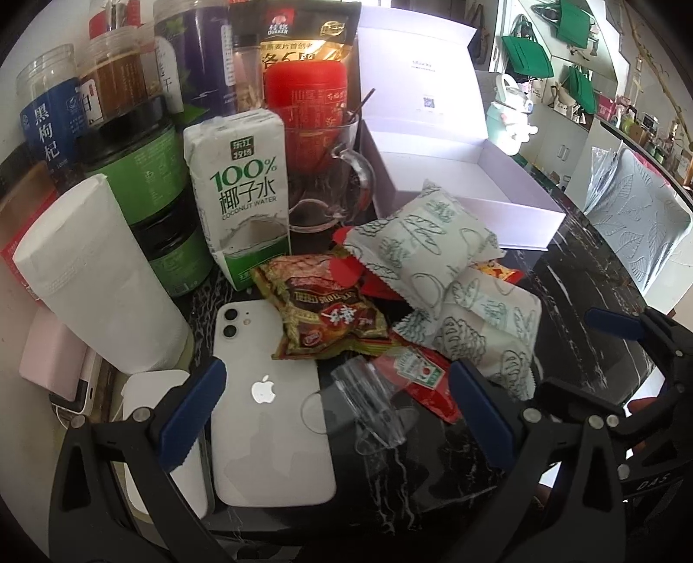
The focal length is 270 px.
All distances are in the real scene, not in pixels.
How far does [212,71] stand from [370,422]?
24.6 centimetres

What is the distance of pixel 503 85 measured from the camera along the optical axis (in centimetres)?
36.6

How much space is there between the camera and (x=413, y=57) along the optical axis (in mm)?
334

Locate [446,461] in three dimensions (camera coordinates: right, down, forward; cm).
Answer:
(6.8, 11.5, 12.7)

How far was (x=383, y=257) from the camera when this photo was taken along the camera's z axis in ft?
0.54

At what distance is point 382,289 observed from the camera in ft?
0.62

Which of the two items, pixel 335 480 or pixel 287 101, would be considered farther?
pixel 287 101

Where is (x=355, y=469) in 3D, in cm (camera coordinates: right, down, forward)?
(1.1, 11.2, 12.6)

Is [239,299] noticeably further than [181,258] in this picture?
Yes

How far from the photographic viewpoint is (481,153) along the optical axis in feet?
1.25

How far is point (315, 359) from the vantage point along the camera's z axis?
0.17 meters

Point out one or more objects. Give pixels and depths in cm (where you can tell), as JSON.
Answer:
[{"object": "brown cereal packet", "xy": [328, 315], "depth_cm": 15.6}, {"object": "open white box", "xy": [471, 190], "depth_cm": 33.0}, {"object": "paper roll", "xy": [100, 277]}, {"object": "coconut water carton", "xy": [238, 190]}, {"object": "clear plastic stand", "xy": [368, 402]}, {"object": "white phone", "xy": [269, 411], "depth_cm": 14.1}]

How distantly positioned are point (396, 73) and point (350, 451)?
495mm

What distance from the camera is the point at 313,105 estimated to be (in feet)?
0.83

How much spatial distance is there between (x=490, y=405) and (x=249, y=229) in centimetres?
17.6

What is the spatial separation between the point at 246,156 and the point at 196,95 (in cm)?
7.0

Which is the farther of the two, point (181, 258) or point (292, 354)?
point (181, 258)

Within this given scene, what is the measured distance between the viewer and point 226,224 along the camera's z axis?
0.16 m
